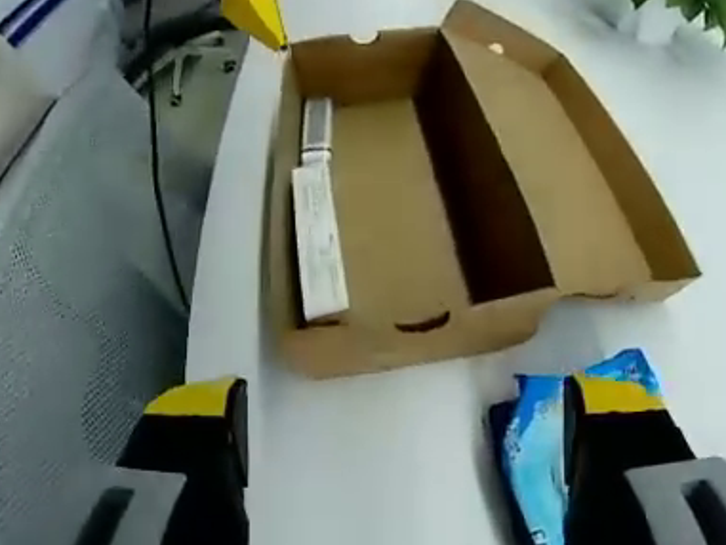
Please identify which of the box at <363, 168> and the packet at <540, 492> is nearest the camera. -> It looks like the packet is nearer.
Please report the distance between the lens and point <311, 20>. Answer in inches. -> Close to 21.1 in.
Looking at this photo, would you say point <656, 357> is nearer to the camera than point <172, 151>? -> yes
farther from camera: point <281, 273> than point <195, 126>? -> no
